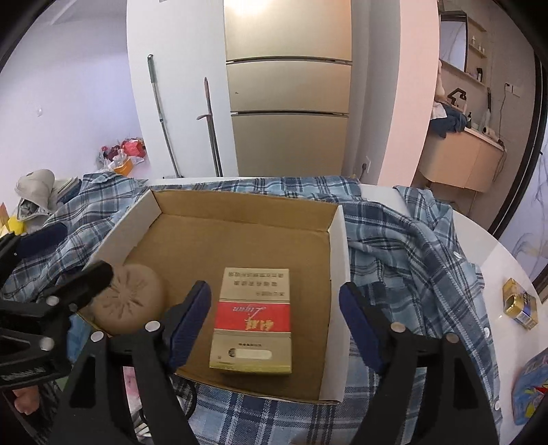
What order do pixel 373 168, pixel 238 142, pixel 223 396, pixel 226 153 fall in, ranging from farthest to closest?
pixel 226 153
pixel 373 168
pixel 238 142
pixel 223 396

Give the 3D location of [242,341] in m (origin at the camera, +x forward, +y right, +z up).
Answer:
(0.130, -0.021, -0.078)

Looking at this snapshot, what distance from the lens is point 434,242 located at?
16.4 cm

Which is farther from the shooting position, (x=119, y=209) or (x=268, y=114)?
(x=268, y=114)

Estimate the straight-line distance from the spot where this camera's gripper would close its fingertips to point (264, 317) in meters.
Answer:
0.033

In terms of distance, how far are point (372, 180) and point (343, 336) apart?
4.035 ft

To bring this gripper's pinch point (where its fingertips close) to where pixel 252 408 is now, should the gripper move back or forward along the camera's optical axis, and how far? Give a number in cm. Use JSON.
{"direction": "back", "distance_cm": 1.9}

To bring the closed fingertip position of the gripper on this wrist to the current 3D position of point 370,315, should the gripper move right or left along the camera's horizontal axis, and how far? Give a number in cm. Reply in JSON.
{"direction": "right", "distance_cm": 3.8}

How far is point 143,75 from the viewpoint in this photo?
1024mm

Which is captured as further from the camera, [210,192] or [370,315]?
[210,192]

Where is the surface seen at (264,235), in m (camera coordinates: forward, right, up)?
(0.236, -0.009, -0.008)

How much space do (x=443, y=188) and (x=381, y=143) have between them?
1050 mm

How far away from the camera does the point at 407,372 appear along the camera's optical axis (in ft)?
0.140

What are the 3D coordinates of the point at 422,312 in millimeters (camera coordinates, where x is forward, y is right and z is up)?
(148, 139, -77)

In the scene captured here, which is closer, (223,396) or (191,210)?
(223,396)

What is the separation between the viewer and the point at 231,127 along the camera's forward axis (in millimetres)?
1345

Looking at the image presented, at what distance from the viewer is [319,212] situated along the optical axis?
222 mm

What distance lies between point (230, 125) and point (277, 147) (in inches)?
24.66

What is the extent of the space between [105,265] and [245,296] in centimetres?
10.5

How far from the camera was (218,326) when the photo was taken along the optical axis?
13.8cm

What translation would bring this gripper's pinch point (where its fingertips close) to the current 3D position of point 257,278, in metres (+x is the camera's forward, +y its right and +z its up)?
(0.041, -0.014, -0.004)

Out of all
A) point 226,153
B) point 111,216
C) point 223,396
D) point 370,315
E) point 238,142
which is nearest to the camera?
point 370,315

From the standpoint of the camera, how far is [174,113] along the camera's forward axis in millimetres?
1272

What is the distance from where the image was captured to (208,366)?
0.133 metres

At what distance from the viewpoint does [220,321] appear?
0.141 meters

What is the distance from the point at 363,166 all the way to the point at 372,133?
24.0cm

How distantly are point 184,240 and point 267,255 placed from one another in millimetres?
100
